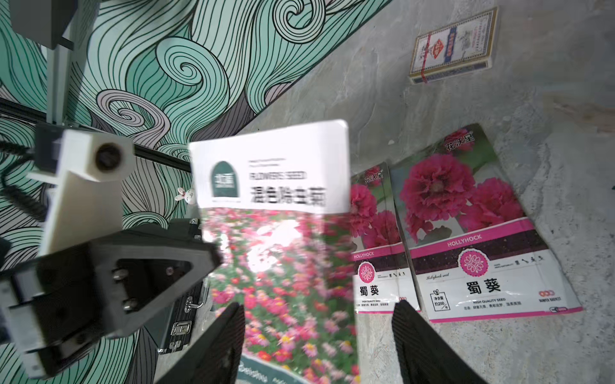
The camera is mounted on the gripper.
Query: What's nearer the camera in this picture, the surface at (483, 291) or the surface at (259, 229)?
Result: the surface at (259, 229)
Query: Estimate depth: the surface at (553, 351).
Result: 16.4 centimetres
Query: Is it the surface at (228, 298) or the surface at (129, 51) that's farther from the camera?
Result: the surface at (129, 51)
